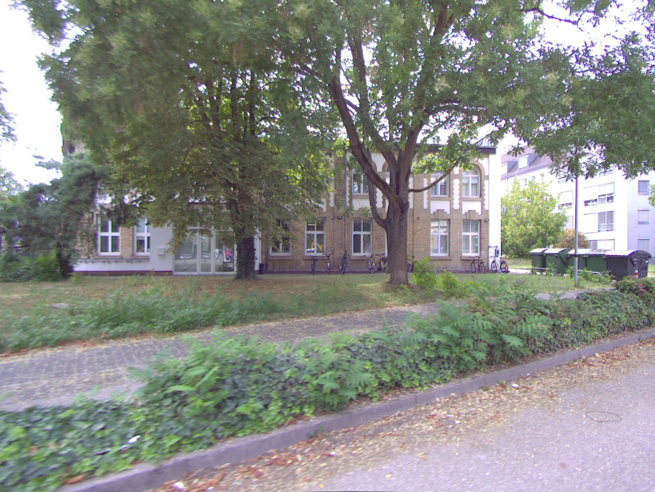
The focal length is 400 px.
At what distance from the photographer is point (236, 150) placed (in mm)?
12737

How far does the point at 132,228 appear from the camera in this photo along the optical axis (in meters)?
24.1

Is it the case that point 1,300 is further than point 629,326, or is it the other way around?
point 1,300

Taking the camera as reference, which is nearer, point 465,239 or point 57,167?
point 57,167

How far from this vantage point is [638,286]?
22.1 feet

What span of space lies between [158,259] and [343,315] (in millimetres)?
17203

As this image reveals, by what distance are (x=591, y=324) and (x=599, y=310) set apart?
0.88ft

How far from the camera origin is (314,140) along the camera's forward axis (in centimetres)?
508

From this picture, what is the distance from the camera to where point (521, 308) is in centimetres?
473

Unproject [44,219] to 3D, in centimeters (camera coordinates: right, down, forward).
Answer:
(-1140, -100, 1710)

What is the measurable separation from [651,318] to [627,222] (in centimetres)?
4420

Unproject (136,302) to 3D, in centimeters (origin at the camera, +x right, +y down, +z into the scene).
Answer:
(-340, 97, 744)

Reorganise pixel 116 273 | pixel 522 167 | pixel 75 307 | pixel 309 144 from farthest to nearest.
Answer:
1. pixel 522 167
2. pixel 116 273
3. pixel 75 307
4. pixel 309 144

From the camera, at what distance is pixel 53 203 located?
54.0ft

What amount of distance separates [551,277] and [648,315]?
30.2 ft

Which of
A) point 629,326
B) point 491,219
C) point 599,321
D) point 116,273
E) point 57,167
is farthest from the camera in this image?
point 491,219

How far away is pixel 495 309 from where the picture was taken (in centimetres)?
466

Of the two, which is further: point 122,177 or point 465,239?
point 465,239

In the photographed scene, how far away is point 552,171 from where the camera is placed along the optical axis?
36.1 feet

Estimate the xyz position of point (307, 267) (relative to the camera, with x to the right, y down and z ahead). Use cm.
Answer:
(-113, 115, 2301)

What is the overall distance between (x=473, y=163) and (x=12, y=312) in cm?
2428

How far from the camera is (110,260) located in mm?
22028

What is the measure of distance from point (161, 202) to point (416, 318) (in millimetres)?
7508
